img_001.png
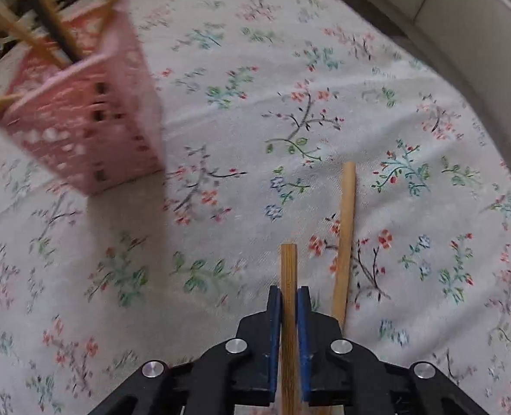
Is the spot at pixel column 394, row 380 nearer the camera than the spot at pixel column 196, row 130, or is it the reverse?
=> spot at pixel column 394, row 380
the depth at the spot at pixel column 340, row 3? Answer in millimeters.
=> 205
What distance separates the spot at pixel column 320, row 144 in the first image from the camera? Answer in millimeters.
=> 145
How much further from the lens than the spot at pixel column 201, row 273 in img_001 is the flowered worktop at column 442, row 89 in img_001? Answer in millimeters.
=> 38
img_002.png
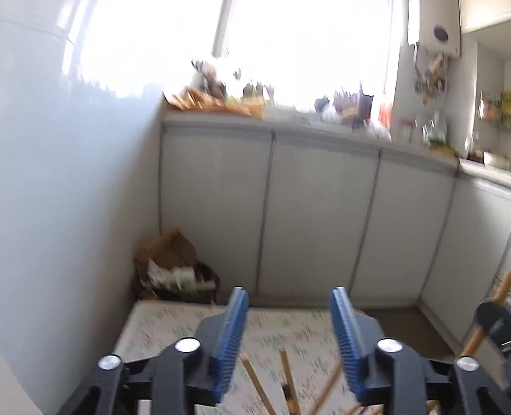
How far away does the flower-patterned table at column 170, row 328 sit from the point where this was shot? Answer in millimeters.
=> 519
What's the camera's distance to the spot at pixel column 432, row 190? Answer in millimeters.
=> 928
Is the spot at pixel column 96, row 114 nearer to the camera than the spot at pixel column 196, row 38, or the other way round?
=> spot at pixel column 96, row 114
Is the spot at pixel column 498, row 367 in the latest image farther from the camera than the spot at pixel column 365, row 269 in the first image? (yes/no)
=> Yes
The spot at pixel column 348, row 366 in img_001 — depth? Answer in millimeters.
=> 66
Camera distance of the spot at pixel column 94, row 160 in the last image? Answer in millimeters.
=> 499
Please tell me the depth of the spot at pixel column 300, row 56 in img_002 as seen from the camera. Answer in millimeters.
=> 1404
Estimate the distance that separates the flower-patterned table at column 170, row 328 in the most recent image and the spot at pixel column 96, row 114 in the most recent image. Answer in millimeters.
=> 483
